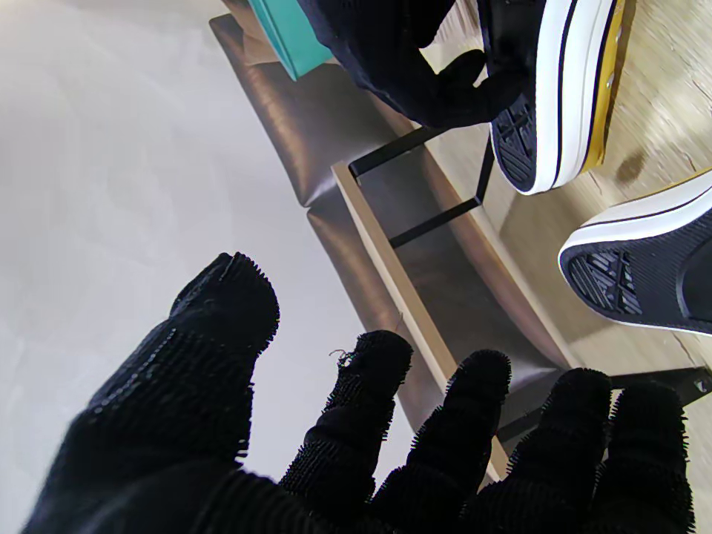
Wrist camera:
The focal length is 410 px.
- the spot at pixel x=630, y=308 camera distance: 0.206 metres.
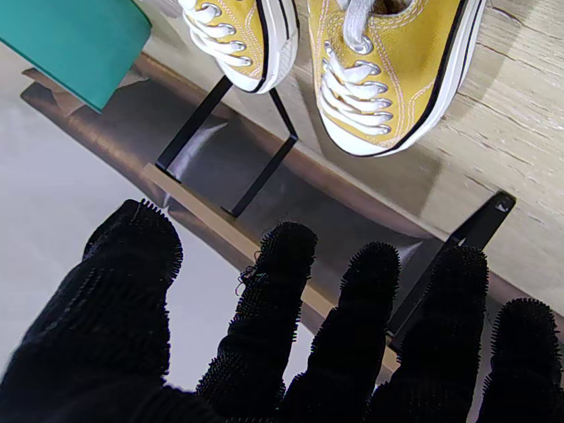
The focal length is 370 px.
- the spot at pixel x=496, y=196 camera distance: 0.286 metres.
